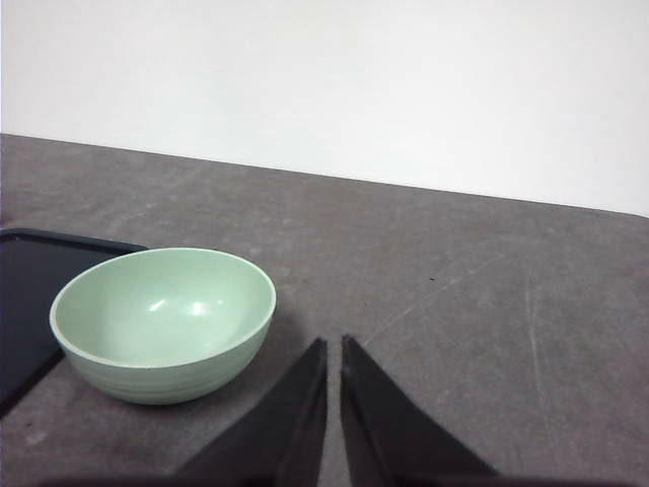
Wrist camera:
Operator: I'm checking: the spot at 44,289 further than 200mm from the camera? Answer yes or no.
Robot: Yes.
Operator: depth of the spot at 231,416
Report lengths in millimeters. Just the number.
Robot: 288
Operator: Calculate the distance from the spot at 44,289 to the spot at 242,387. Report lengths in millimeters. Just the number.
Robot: 200
